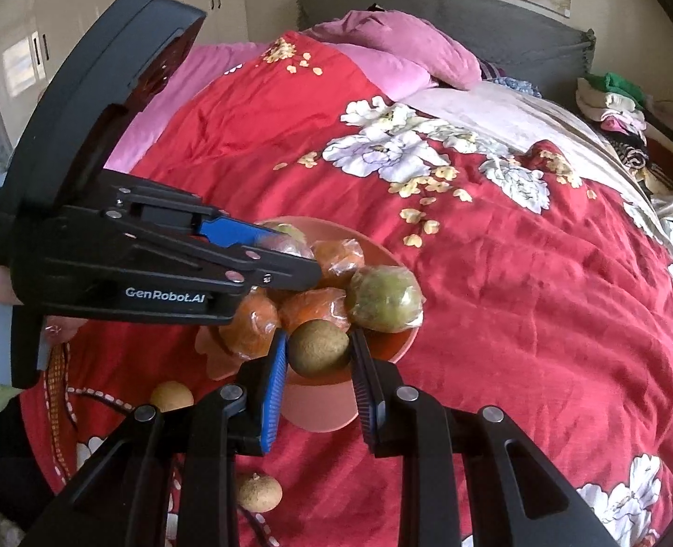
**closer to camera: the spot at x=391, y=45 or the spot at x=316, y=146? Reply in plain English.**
It's the spot at x=316, y=146.

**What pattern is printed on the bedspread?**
Large flowers

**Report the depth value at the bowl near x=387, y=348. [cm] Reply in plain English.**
15.7 centimeters.

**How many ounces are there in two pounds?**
32 ounces

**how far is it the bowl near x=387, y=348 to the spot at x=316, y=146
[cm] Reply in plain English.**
I'd say 29.3 centimeters.

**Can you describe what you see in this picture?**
Two black grippers are working over a bed with a red floral cover, one of them holding a small round brown object in front of a bowl of plastic-wrapped, fruit-like items.

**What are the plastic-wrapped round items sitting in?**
They are sitting in a pinkish-orange bowl.

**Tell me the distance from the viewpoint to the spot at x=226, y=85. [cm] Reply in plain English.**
Roughly 33.7 centimeters from the viewpoint.

